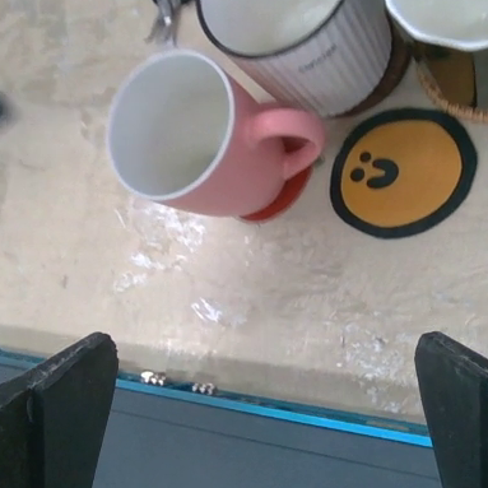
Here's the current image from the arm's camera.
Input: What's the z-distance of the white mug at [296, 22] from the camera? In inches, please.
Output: The white mug at [296, 22] sits about 12.7 in away.
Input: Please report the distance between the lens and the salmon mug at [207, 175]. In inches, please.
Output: Its depth is about 11.0 in.
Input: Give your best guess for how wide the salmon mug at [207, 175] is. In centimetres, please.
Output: That'd be about 7.1 cm.
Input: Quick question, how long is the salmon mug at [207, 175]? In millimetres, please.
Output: 110 mm.
